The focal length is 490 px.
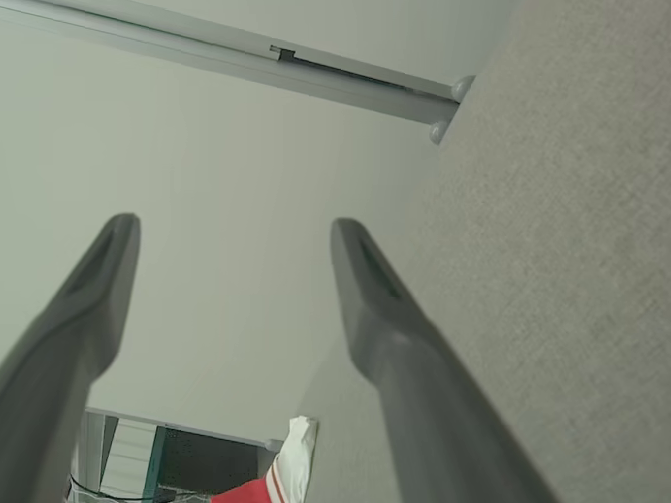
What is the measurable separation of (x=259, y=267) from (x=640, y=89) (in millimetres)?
738

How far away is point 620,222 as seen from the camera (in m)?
0.220

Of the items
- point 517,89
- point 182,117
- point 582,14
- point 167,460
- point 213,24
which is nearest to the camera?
point 582,14

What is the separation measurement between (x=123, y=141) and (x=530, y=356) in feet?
2.143

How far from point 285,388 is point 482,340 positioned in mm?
942

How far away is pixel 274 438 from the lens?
4.323 ft

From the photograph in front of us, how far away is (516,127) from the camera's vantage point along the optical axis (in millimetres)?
304

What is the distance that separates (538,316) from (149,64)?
0.590 m

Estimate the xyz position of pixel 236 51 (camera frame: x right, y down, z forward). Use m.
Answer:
(-0.133, -0.274, 0.637)

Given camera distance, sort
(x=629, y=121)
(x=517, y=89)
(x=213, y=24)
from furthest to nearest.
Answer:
1. (x=213, y=24)
2. (x=517, y=89)
3. (x=629, y=121)

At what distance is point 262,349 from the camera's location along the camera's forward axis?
3.512ft

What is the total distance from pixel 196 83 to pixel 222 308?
0.479m

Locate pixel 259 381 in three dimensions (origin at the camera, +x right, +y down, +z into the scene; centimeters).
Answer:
(-17.8, 29.9, 114.9)

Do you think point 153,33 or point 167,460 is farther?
point 167,460

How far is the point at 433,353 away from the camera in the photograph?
78mm

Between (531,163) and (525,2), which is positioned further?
(525,2)

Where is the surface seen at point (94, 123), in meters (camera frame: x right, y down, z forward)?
(-0.366, -0.195, 0.683)

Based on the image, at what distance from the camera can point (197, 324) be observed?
3.308 feet

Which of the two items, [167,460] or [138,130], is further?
[167,460]

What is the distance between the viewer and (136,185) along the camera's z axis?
76.5cm

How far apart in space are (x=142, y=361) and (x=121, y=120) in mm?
616

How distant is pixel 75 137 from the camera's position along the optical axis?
0.697 m

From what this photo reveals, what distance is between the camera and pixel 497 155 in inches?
12.56
